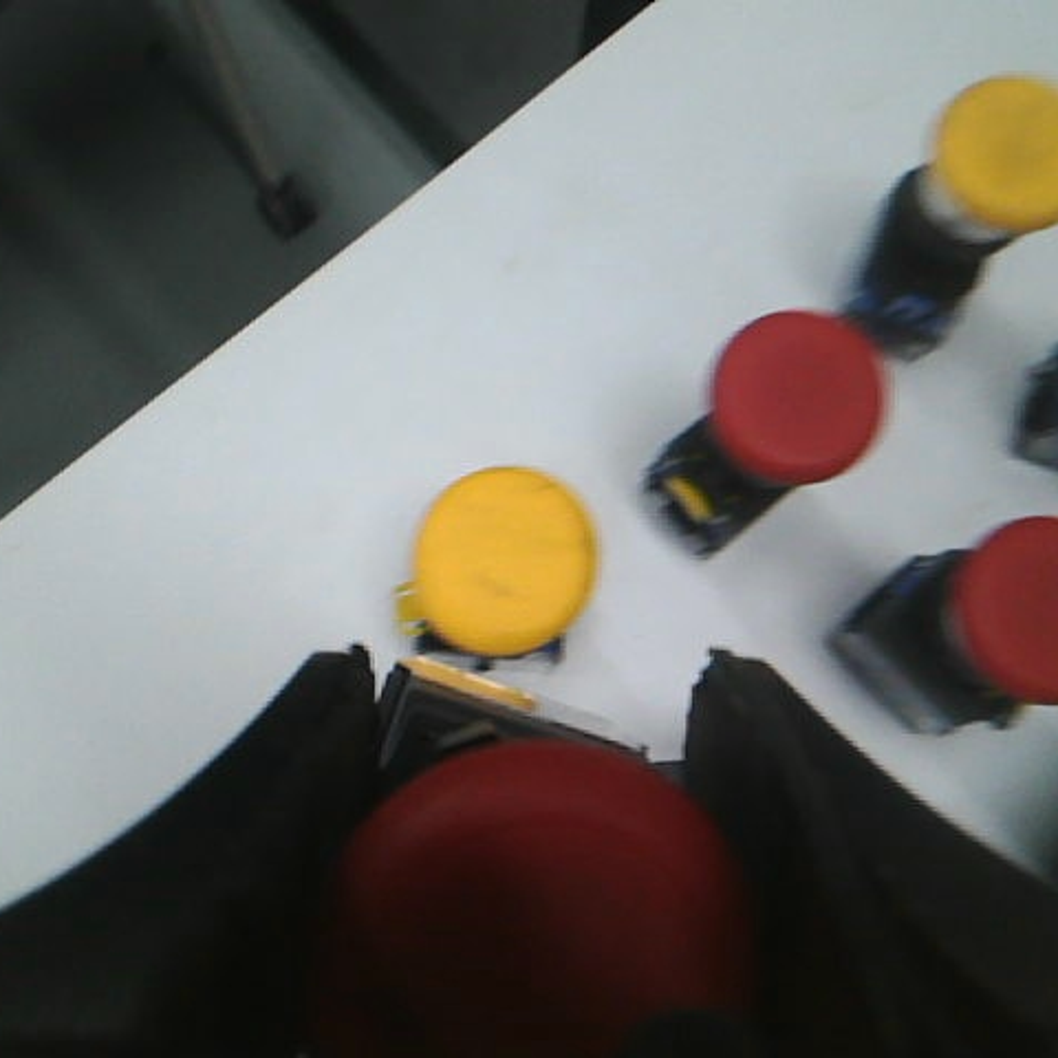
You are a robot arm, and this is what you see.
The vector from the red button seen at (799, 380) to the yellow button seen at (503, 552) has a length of 7.2 centimetres.
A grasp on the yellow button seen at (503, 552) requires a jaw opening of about 3.6 centimetres.
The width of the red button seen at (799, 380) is 3.6 centimetres.
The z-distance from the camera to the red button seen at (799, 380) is 22.6 centimetres.
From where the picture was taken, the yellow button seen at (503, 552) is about 21.5 centimetres away.
